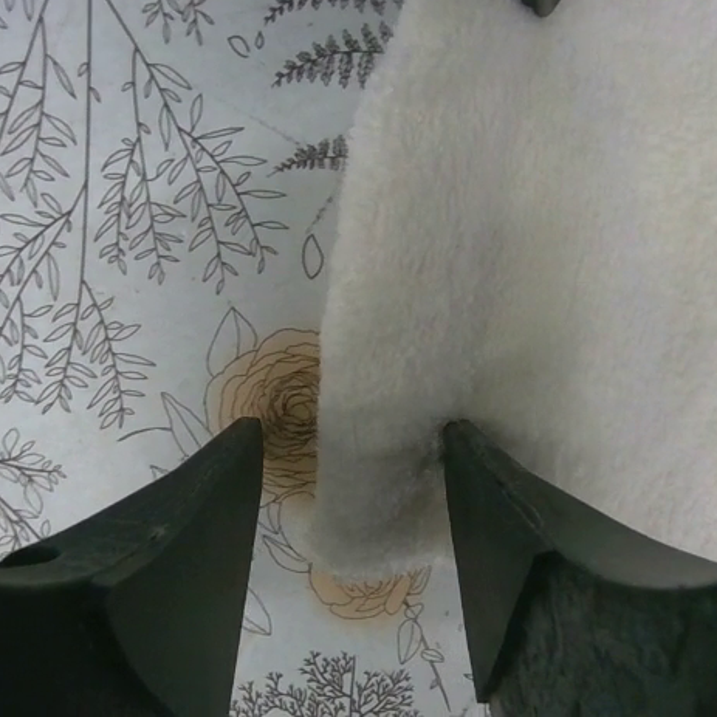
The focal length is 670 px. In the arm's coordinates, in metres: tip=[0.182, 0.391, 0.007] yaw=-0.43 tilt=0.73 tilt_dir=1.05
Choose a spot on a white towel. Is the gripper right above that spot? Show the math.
White towel: pixel (666, 268)
Going straight down, the gripper lands at: (352, 431)
Offset right in the image: about 0.066 m
Offset up in the image: about 0.037 m
Image right, in the arm's axes = (cos(yaw), sin(yaw)) = (cos(-0.43), sin(-0.43)) = (0.909, -0.417)
Image up, in the arm's axes = (-sin(yaw), cos(yaw)) = (0.417, 0.909)
Move = offset right * image right + offset up * image up = 0.066 * (0.909, -0.417) + 0.037 * (0.417, 0.909) = (0.075, 0.006) m
New position = tip + move = (0.182, 0.391) + (0.075, 0.006) = (0.257, 0.397) m
Length of the move = sqrt(0.075^2 + 0.006^2) = 0.075 m
Lined up (within 0.02 m)? 0.075 >= 0.02, so no
